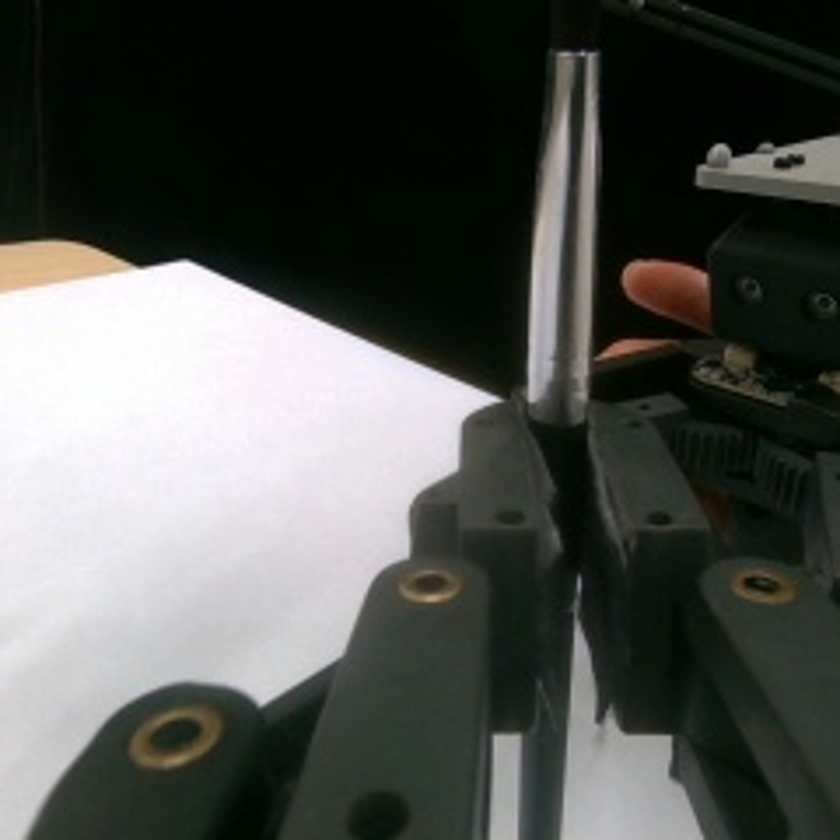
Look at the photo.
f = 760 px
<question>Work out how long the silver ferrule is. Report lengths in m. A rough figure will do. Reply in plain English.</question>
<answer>The physical length of the silver ferrule comes to roughly 0.04m.</answer>
